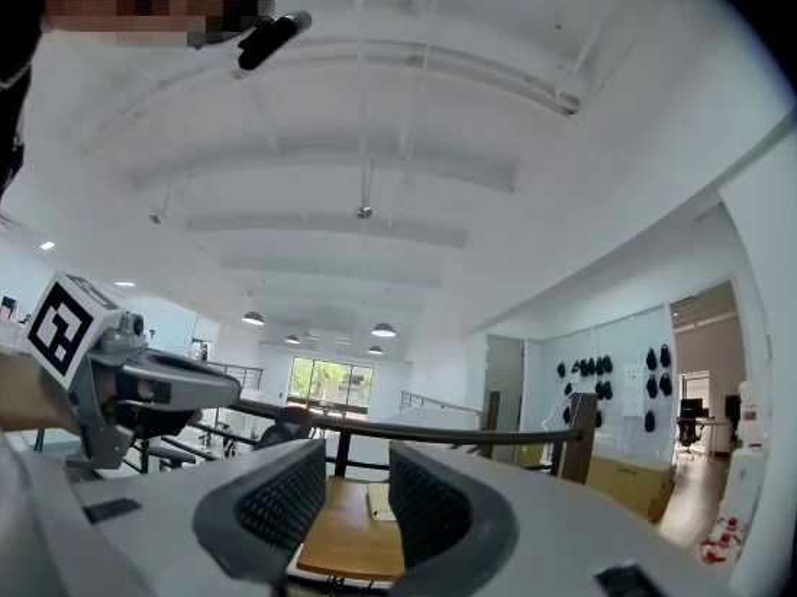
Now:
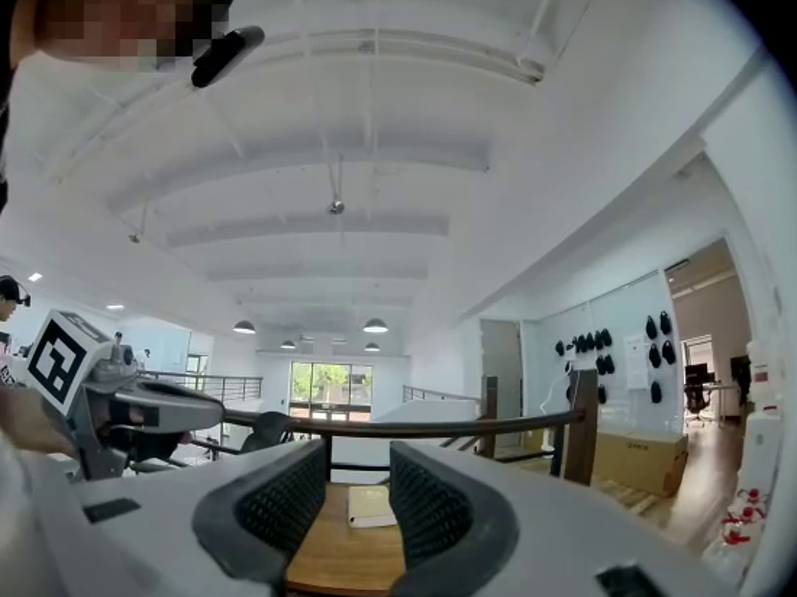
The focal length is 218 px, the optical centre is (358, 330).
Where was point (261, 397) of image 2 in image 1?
[260, 389]
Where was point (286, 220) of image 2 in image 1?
[308, 217]
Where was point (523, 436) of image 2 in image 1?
[517, 452]
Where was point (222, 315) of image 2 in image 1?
[232, 303]
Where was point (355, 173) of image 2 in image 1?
[384, 179]
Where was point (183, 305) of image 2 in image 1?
[194, 289]
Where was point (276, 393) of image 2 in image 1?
[275, 386]
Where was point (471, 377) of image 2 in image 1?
[473, 389]
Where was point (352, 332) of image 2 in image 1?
[358, 334]
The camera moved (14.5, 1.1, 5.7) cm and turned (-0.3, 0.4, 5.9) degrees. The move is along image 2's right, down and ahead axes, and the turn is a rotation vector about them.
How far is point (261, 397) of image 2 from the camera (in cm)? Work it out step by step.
In image 1: (260, 389)
Lens distortion: small
With the camera's turn undone = (260, 389) rotated by (0.3, -0.4, -5.9) degrees = (265, 398)
Parallax in x = 265 - 261 = 4 px, too small to triangulate
Estimated depth: about 584.8 cm
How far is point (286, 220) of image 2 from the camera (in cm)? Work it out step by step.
In image 1: (308, 217)
Lens distortion: too large to triangulate
Estimated depth: about 327.3 cm
